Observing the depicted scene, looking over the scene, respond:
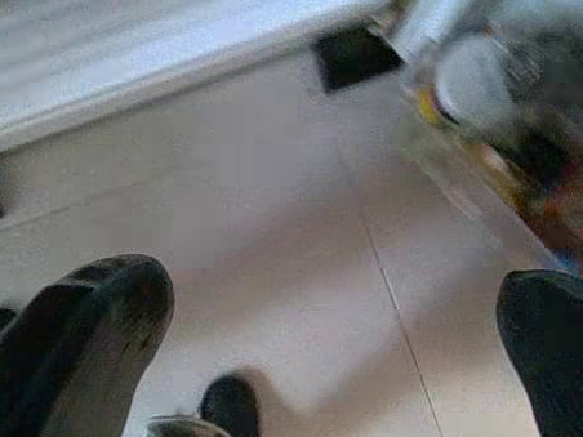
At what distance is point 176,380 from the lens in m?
0.645

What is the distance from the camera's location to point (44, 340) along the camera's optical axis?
65 millimetres

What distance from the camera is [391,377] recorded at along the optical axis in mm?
653

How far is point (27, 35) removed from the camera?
0.547 metres

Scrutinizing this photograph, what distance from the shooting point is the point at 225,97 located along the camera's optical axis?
657mm

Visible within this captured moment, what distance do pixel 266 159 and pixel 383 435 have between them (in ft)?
1.240

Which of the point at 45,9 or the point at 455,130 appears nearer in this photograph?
the point at 455,130

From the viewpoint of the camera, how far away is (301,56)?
0.661m

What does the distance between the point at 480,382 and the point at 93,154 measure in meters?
0.564

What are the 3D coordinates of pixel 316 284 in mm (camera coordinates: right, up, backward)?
(31, -83, -659)

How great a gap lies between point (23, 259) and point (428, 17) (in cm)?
53.5

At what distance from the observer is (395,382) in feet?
2.143

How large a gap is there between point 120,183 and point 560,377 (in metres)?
0.628

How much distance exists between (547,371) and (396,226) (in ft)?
1.934

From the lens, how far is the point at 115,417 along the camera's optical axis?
81 millimetres

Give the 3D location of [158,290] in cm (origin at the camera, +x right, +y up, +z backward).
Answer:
(-2.5, -1.4, -9.9)

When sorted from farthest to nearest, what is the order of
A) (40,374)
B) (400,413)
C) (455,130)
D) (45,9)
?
(400,413), (45,9), (455,130), (40,374)

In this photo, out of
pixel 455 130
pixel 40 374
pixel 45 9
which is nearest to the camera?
pixel 40 374

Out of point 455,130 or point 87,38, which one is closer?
point 455,130

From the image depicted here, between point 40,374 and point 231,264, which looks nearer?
point 40,374

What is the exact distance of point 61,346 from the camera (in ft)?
0.213

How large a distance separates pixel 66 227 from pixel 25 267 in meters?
0.071

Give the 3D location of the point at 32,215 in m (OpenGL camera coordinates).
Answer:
(-0.318, 0.003, -0.645)
